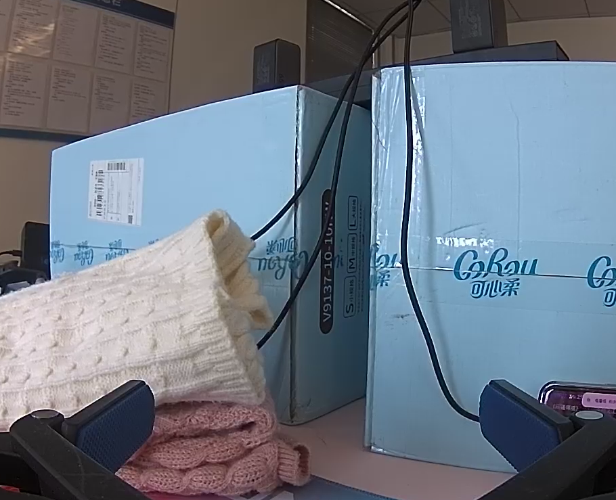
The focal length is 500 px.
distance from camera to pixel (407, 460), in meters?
approx. 0.334 m
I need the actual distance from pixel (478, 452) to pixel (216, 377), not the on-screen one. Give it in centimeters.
approx. 18.6 cm
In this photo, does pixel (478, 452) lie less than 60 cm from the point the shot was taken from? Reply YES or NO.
YES
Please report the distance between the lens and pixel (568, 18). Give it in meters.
approx. 3.401 m
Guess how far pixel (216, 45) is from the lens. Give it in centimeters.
approx. 272.2 cm
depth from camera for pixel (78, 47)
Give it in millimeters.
approx. 2033 mm
